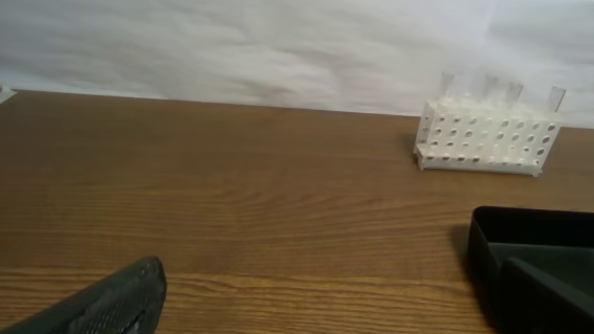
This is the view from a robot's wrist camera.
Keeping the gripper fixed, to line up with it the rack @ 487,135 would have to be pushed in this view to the left.
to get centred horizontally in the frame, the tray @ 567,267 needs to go left.
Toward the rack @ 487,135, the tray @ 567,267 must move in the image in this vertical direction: up.
